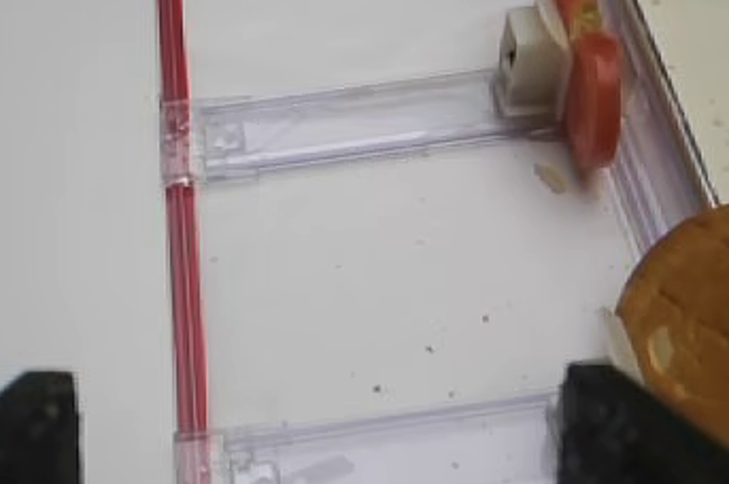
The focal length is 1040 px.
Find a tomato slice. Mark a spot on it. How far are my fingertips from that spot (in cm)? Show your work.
Where the fingertips would meet: pixel (321, 439), depth ~ 12.1 cm
Tomato slice: pixel (591, 119), depth ~ 34.9 cm
Ahead = object depth - fingertip depth = 34.9 - 12.1 = 22.8 cm
Right of the fingertips ~ 9.3 cm
Down from the fingertips ~ -5.5 cm
Distance = sqrt(ahead**2 + right**2 + down**2) = sqrt(22.8**2 + 9.3**2 + (-5.5)**2) = 25.2 cm
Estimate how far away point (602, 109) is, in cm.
34.5
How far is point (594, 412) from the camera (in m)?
0.105
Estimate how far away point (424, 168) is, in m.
0.395
